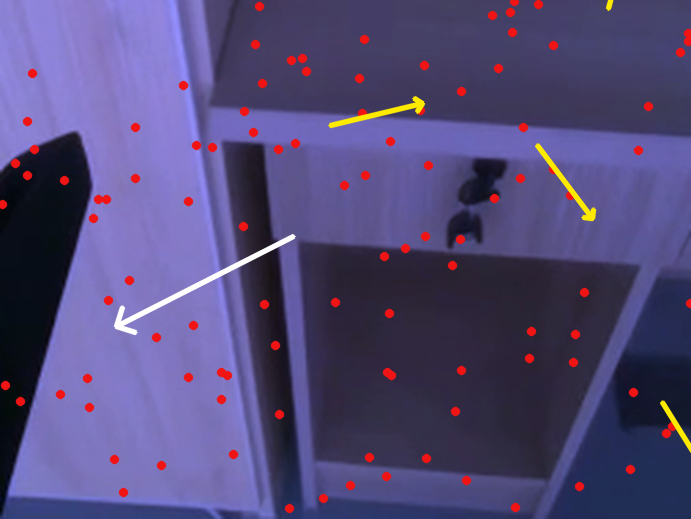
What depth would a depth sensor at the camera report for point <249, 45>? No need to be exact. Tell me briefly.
Point <249, 45> has a depth from the camera of 54 cm.

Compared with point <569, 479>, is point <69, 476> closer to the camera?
yes

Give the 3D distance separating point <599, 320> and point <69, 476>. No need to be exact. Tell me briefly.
Between point <599, 320> and point <69, 476>, the distance is 55 cm.

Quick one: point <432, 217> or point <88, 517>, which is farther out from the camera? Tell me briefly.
Checking point <88, 517> against point <432, 217>, the farther from the camera turns out to be point <88, 517>.

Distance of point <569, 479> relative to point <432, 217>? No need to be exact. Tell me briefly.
The 3D distance between point <432, 217> and point <569, 479> comes to 59 cm.

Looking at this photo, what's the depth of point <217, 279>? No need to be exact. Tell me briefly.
In camera coordinates, point <217, 279> has a depth of 64 cm.

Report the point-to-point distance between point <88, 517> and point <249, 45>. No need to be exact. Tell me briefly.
Straight-line distance, point <88, 517> to point <249, 45>: 68 cm.

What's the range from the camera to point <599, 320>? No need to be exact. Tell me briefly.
From where the picture was taken, point <599, 320> is about 75 cm away.

